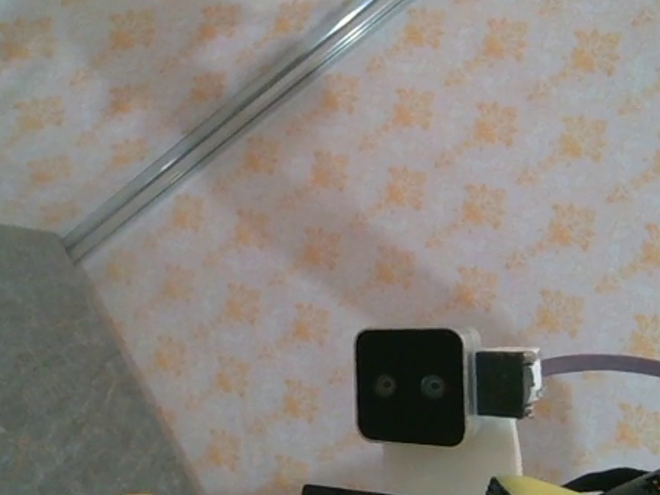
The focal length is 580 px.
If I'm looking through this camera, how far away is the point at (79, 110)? 603 mm
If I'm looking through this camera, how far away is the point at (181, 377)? 751 mm
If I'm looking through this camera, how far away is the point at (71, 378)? 616 mm
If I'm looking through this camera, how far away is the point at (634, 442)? 601 mm
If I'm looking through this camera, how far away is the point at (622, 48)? 645 mm
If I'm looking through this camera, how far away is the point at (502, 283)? 655 mm
